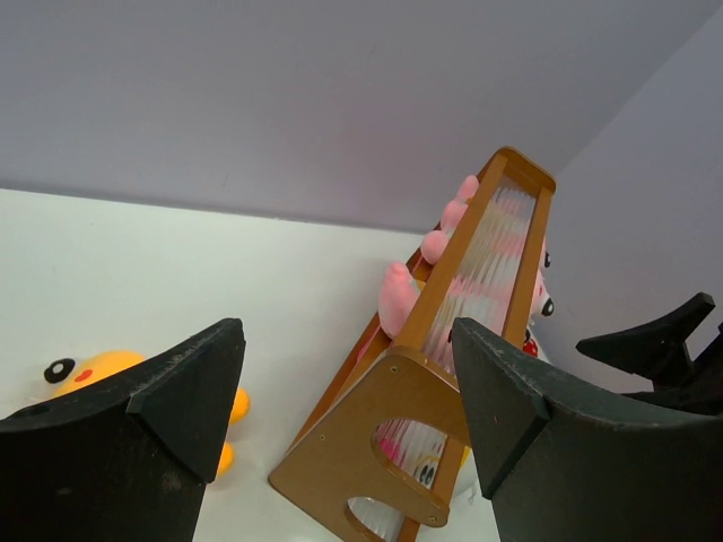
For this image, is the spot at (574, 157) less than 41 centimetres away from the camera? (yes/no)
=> no
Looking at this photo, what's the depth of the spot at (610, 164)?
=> 86.4 centimetres
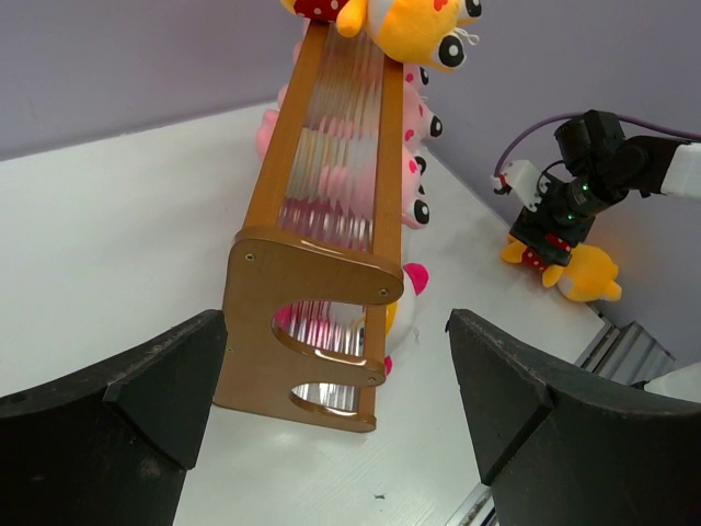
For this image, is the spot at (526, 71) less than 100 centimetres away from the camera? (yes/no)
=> yes
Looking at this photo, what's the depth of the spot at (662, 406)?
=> 6.3 centimetres
